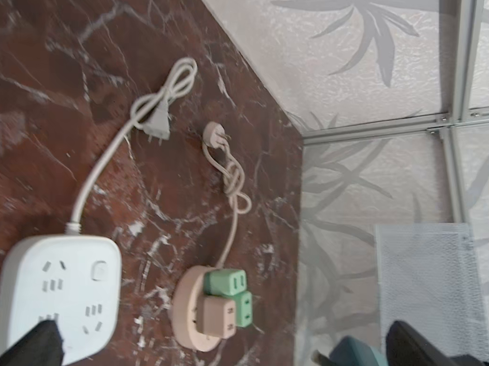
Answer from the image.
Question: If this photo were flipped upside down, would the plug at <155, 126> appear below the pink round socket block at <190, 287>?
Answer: yes

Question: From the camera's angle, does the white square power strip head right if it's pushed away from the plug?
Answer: no

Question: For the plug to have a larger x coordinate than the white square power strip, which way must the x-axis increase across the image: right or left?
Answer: right

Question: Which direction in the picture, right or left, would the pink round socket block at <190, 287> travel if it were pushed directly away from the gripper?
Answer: left

